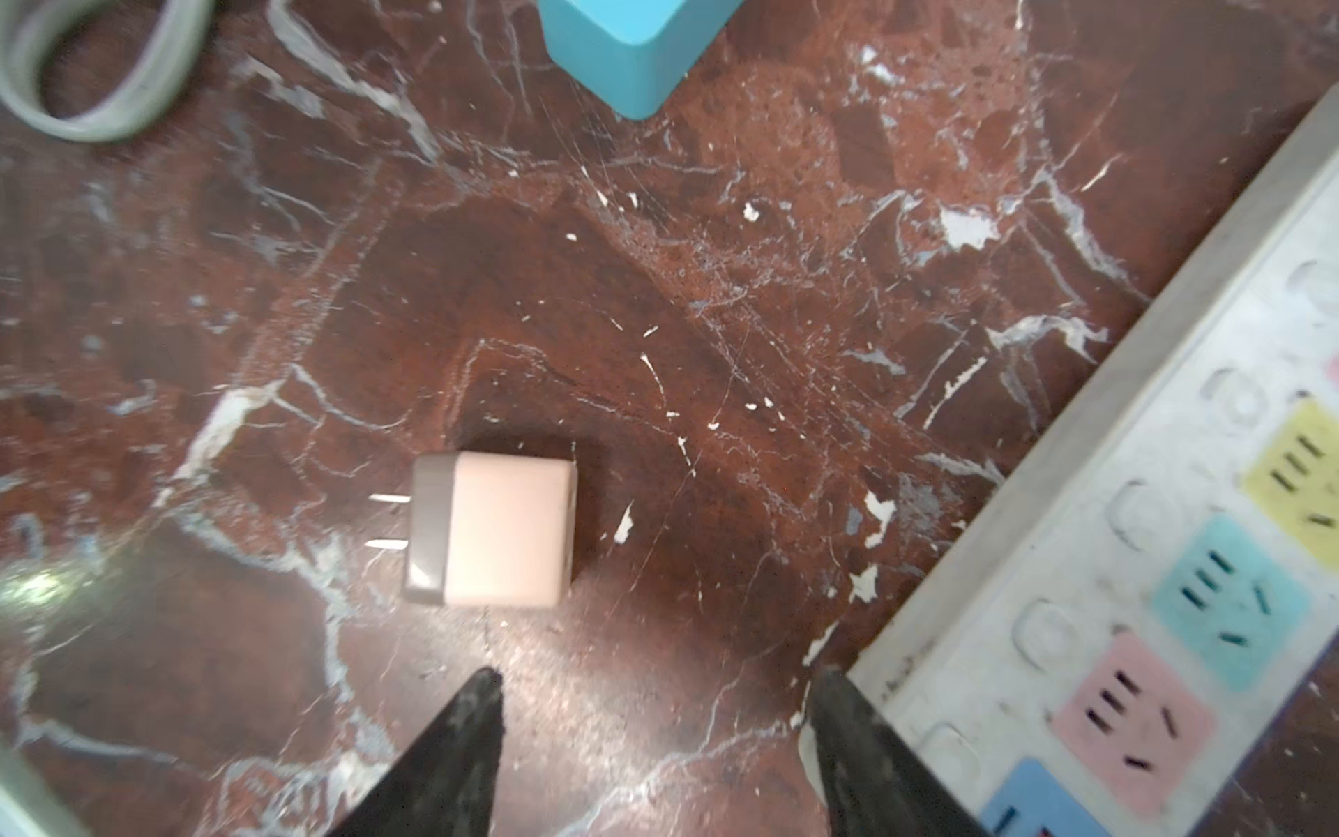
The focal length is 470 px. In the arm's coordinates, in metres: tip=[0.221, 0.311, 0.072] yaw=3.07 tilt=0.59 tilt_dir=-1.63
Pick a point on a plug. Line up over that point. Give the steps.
Plug: at (485, 547)
Where the gripper would land: (648, 607)
Error right in the picture ≈ -0.046 m
Error up in the picture ≈ 0.022 m
Picture right, in the arm's axes = (cos(yaw), sin(yaw)) = (cos(3.07), sin(3.07)) = (-0.997, 0.072)
Picture up, in the arm's axes = (-sin(yaw), cos(yaw)) = (-0.072, -0.997)
Move = error right × picture right + error up × picture up = -0.046 × (-0.997, 0.072) + 0.022 × (-0.072, -0.997) = (0.044, -0.025) m
Goal = tip + move = (0.221, 0.311) + (0.044, -0.025) = (0.265, 0.286) m
Distance to move = √(0.044² + (-0.025)²) = 0.051 m
Lined up already (within 0.02 m)? 0.051 ≥ 0.02, so no
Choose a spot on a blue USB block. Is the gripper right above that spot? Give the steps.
Blue USB block: at (625, 44)
Where the gripper would land: (648, 607)
Error right in the picture ≈ -0.006 m
Error up in the picture ≈ 0.163 m
Picture right, in the arm's axes = (cos(yaw), sin(yaw)) = (cos(3.07), sin(3.07)) = (-0.997, 0.072)
Picture up, in the arm's axes = (-sin(yaw), cos(yaw)) = (-0.072, -0.997)
Move = error right × picture right + error up × picture up = -0.006 × (-0.997, 0.072) + 0.163 × (-0.072, -0.997) = (-0.006, -0.163) m
Goal = tip + move = (0.221, 0.311) + (-0.006, -0.163) = (0.215, 0.148) m
Distance to move = √((-0.006)² + (-0.163)²) = 0.163 m
Lined up (within 0.02 m)? 0.163 ≥ 0.02, so no
